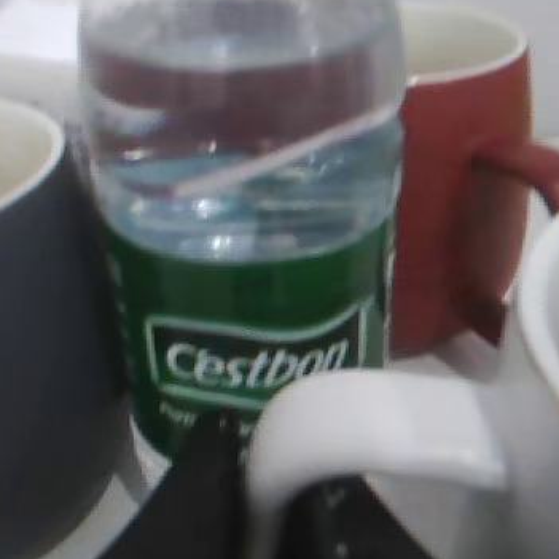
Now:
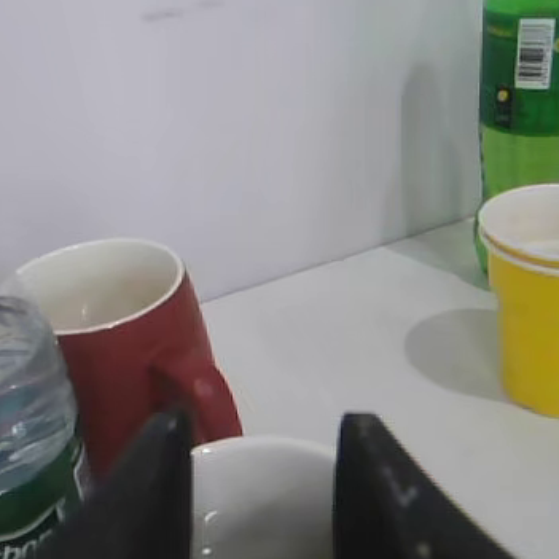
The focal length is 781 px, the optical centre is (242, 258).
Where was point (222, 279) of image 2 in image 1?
hidden
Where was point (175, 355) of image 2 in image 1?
[513, 149]
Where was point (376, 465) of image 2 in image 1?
on the gripper
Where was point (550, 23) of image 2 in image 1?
out of view
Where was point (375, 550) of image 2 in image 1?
on the gripper
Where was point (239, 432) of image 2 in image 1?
out of view
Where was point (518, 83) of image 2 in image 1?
out of view
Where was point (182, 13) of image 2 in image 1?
out of view
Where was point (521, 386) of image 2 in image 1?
out of view
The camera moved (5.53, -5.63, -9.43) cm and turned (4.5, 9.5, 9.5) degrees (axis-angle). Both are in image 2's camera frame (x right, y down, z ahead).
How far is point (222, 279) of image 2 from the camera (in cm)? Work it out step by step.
Same point in image 1: hidden, so can't triangulate
Depth: about 46.2 cm
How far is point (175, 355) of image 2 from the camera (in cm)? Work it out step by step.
Same point in image 1: (513, 149)
Lens distortion: small
With the camera's turn undone = (513, 149) rotated by (-4.5, -9.5, -9.5) degrees = (358, 183)
Disparity in x = 358 - 175 = 183 px
Pixels from centre = 358 - 242 = 116 px
Depth = (focal length * move right - pixels from centre * move ahead) / disparity = (781 * 5.53 - 116 * (-9.43)) / 183 = (4318.93 - (-1093.88)) / 183 = 5412.81 / 183 = 29.6 cm
